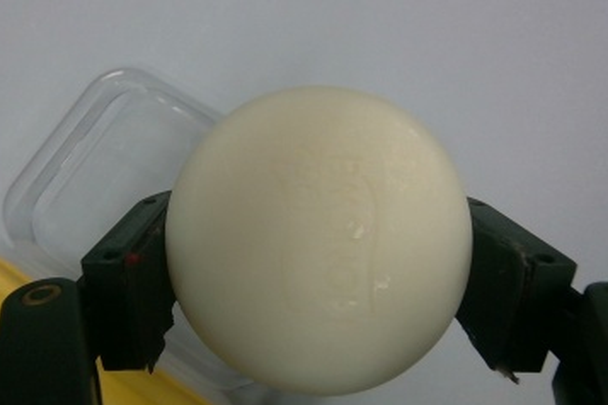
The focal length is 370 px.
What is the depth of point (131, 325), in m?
0.07
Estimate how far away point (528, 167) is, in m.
0.17
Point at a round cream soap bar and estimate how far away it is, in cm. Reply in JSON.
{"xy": [321, 225], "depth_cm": 6.9}
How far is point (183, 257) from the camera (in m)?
0.08
